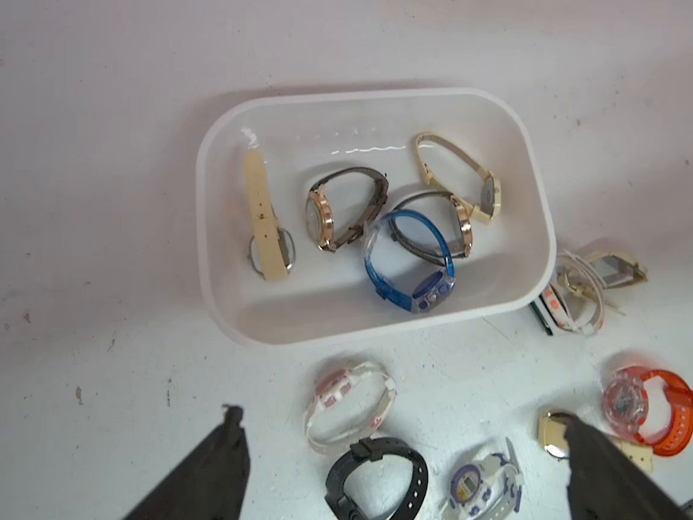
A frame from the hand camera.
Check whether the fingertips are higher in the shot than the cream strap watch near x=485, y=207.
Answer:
No.
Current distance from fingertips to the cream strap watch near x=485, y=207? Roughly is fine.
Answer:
Right now, the cream strap watch near x=485, y=207 is 11 inches from the gripper tips.
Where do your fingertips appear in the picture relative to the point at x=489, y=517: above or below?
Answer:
The fingertips appear above the point at x=489, y=517 in the picture.
